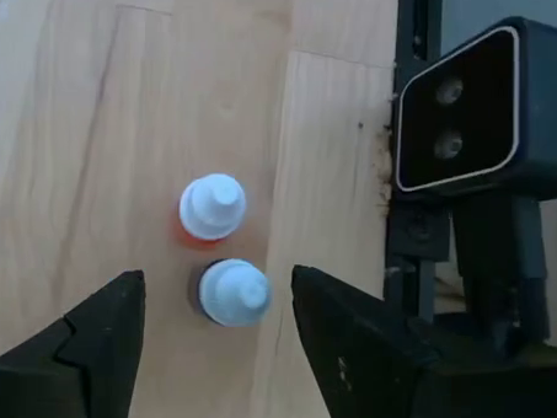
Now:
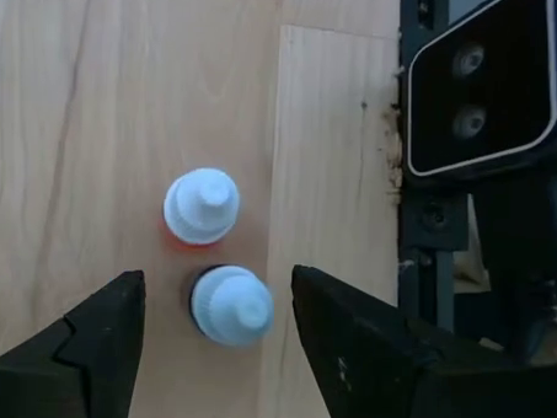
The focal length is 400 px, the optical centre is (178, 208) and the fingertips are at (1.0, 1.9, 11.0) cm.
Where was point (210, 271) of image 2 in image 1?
[216, 264]
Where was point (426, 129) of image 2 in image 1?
[412, 150]
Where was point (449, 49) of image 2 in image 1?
[434, 81]
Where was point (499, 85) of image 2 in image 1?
[474, 115]
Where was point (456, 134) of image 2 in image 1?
[437, 155]
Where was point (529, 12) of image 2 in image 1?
[499, 55]
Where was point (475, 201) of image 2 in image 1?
[453, 216]
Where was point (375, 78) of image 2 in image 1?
[371, 102]
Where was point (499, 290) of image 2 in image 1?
[471, 297]
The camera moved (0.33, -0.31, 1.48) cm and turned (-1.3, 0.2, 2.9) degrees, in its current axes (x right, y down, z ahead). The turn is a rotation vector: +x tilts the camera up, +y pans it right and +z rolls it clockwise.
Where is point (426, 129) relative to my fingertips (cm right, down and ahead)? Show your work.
Same point in image 1: (412, 150)
Lens distortion: small
Corrected for the turn = (412, 150) rotated by (1.3, -0.2, -2.9) degrees = (408, 129)
Disparity in x = 408 - 426 = -18 px
Pixels from centre = 408 - 178 = 230 px
Depth = (focal length · move right - pixels from centre · move ahead) / disparity = (400 · 0.33 - 230 · 1.48) / (-18) = (132 - 340.4) / (-18) = -208.4 / (-18) = 11.6 cm
Right of the camera = (x - centre x) · depth / focal length = (426 - 178) · 11.6 / 400 = 7.2 cm
Down from the camera = (y - centre y) · depth / focal length = (129 - 208) · 11.6 / 400 = -2.3 cm
From the fingertips = (right, down, depth) - fingertips = (7.2, -2.3, 11.6) - (1.0, 1.9, 11.0) = (6.2, -4.2, 0.6) cm
Between the fingers? no
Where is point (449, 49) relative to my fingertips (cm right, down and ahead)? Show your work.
Same point in image 1: (434, 81)
Lens distortion: small
Corrected for the turn = (434, 81) rotated by (1.3, -0.2, -2.9) degrees = (427, 58)
Disparity in x = 427 - 449 = -22 px
Pixels from centre = 427 - 178 = 249 px
Depth = (focal length · move right - pixels from centre · move ahead) / disparity = (400 · 0.33 - 249 · 1.48) / (-22) = (132 - 368.52) / (-22) = -236.52 / (-22) = 10.8 cm
Right of the camera = (x - centre x) · depth / focal length = (449 - 178) · 10.8 / 400 = 7.3 cm
Down from the camera = (y - centre y) · depth / focal length = (49 - 208) · 10.8 / 400 = -4.3 cm
From the fingertips = (right, down, depth) - fingertips = (7.3, -4.3, 10.8) - (1.0, 1.9, 11.0) = (6.3, -6.2, -0.2) cm
Between the fingers? no
